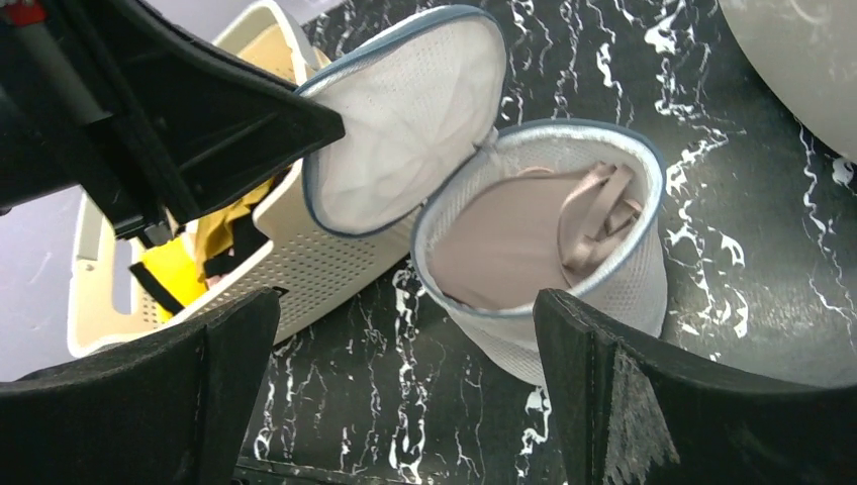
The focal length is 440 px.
Camera view: the basket seen at (x=316, y=265) left or right of the gripper? Reply in plain English. In the photo, the basket seen at (x=316, y=265) is found to the left of the gripper.
Along the approach direction, how far is the basket seen at (x=316, y=265) past the fingertips in cm? A rough figure will do. Reply in plain English. The approach-axis offset between the TCP and the basket seen at (x=316, y=265) is 18 centimeters.
depth of the laundry bag seen at (x=411, y=90)
Use cm. A rough figure will do. Reply in plain English. The laundry bag seen at (x=411, y=90) is at a depth of 23 centimeters.
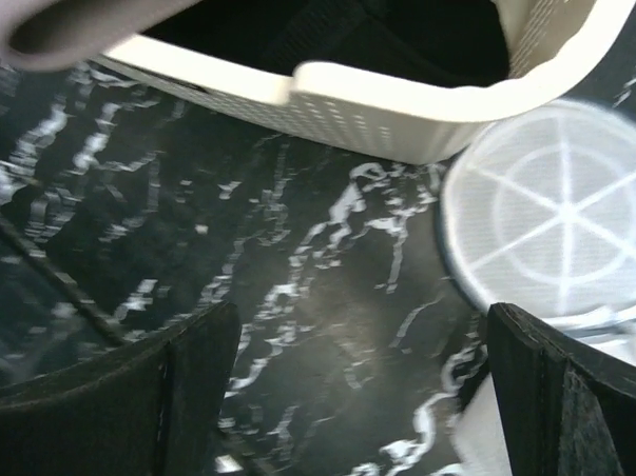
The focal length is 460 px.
Camera view: the round lid seen at (x=567, y=199) left or right of the gripper? Reply in plain English. In the photo, the round lid seen at (x=567, y=199) is found to the right of the gripper.
Along the approach direction, how far is the round lid seen at (x=567, y=199) past the fingertips in cm? A rough figure will do. Reply in plain English. The approach-axis offset between the TCP and the round lid seen at (x=567, y=199) is 13 centimeters.
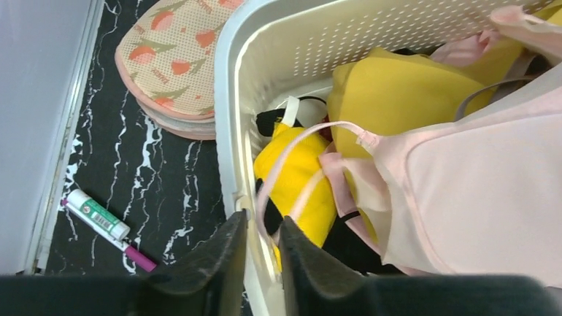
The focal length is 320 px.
Camera view: the laundry bag seen at (x=168, y=45) left or right of the gripper? Reply in plain English. In the photo, the laundry bag seen at (x=168, y=45) is found to the left of the gripper.
Along the approach direction, how far is the pale pink bra seen at (x=468, y=182) past the fingertips in cm? A rough figure will do. Reply in plain English. The approach-axis offset between the TCP and the pale pink bra seen at (x=468, y=182) is 4 centimeters.
